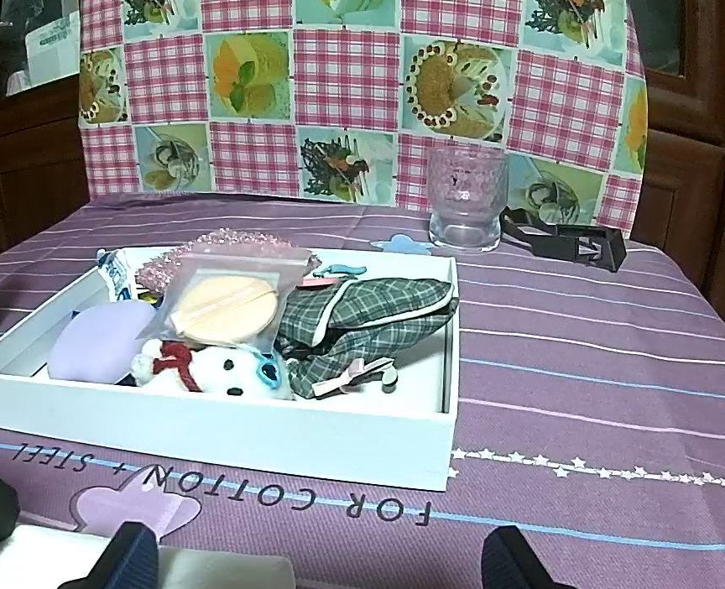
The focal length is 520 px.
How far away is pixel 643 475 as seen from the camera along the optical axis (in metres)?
0.215

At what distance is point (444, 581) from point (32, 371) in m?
0.284

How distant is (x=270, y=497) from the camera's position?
0.204 m

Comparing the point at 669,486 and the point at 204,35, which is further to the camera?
the point at 204,35

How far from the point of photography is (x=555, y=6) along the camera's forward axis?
45.5 cm

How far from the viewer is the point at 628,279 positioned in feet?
1.482

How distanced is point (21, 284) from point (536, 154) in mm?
585

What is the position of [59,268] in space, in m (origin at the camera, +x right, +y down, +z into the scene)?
(-0.328, -0.042, 0.499)

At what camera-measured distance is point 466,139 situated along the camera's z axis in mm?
574

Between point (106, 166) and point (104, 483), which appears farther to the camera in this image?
point (106, 166)

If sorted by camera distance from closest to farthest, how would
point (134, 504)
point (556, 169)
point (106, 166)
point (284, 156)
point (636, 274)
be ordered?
point (134, 504) → point (636, 274) → point (556, 169) → point (284, 156) → point (106, 166)

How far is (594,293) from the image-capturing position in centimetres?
41.8

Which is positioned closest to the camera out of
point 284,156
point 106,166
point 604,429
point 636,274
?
point 604,429

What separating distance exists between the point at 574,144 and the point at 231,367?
1.580 feet

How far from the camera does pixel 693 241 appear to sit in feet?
1.854

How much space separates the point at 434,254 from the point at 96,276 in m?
0.302

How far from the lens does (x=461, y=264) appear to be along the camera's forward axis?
46.5 cm

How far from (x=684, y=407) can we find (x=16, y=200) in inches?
39.85

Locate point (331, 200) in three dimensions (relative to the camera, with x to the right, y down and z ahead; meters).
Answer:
(-0.039, -0.123, 0.666)

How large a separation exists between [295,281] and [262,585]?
19.0 centimetres

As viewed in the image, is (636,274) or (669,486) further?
(636,274)

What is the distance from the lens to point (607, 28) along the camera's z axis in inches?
18.05

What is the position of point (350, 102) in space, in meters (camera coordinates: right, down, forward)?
(-0.011, -0.228, 0.581)
